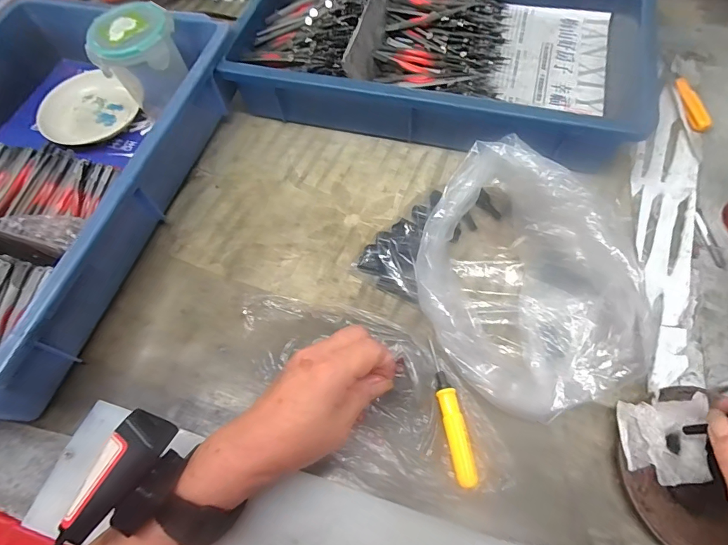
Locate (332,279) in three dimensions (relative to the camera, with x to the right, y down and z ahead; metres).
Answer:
(-0.030, 0.007, 0.394)

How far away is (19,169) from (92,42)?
0.16 meters

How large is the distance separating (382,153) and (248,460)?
0.34 m

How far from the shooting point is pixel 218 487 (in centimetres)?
24.5

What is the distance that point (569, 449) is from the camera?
0.31 m

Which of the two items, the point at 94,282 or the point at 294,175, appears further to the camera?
the point at 294,175

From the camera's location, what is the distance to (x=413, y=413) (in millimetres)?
322

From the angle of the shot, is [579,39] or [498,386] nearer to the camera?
[498,386]

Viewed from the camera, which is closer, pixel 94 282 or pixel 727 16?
pixel 94 282

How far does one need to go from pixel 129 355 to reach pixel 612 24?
2.172 feet

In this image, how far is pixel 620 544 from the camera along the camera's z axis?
0.933 feet

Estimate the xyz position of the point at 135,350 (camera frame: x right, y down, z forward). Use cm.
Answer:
(-19.9, 6.8, 36.4)

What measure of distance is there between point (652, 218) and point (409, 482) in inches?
13.14

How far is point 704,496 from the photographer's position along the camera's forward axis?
0.941 feet

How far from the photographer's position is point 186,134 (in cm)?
41.4

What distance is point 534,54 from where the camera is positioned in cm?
50.8

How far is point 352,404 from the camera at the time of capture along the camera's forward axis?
27.3 centimetres

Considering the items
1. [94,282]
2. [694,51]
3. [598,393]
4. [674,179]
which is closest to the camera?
[598,393]

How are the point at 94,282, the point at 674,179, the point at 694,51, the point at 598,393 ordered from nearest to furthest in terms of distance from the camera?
1. the point at 598,393
2. the point at 94,282
3. the point at 674,179
4. the point at 694,51

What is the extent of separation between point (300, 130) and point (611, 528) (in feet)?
1.53

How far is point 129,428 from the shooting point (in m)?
0.24

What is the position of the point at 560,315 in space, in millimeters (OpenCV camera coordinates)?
(163, 36, 347)

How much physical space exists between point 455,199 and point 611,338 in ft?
0.52
